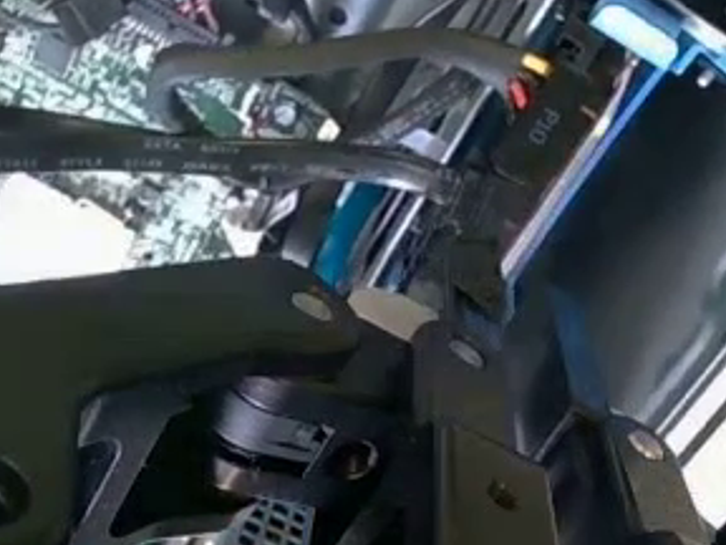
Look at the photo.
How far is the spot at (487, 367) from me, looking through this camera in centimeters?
Roughly 12.1 cm.
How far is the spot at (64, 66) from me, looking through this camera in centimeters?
Roughly 33.6 cm.
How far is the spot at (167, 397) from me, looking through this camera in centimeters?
Roughly 9.3 cm.
